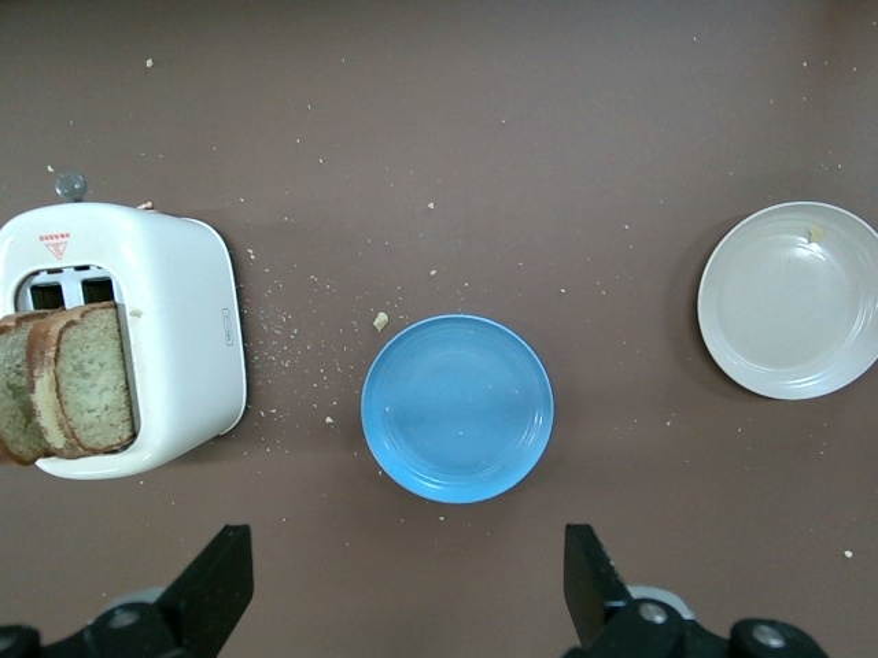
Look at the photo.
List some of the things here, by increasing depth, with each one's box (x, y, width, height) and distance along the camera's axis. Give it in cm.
bread slice: [26, 302, 108, 156]; 36.9 cm
bread slice: [0, 311, 54, 154]; 37.0 cm
white toaster: [0, 203, 246, 277]; 43.3 cm
white plate: [698, 202, 180, 197]; 53.8 cm
blue plate: [361, 315, 193, 188]; 56.4 cm

